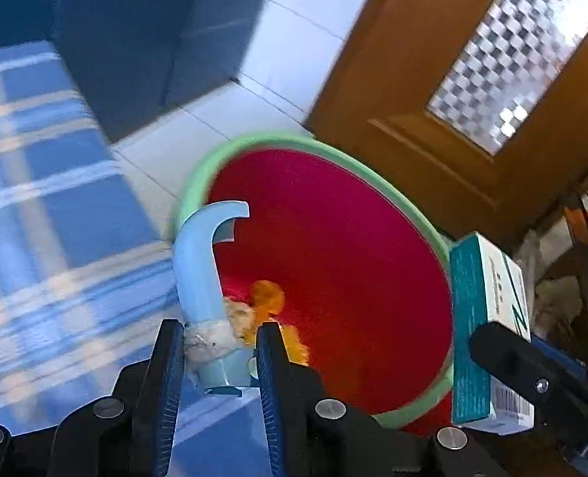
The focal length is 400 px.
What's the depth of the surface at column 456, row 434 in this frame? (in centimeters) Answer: 7.2 centimeters.
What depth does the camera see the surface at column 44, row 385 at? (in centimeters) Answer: 13.8 centimeters.
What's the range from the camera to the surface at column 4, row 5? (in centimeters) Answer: 39.2 centimeters.
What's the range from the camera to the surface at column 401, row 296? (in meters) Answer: 0.384 meters.
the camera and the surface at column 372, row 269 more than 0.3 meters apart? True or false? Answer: True.
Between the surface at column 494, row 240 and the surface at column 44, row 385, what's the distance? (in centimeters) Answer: 129.7 centimeters.
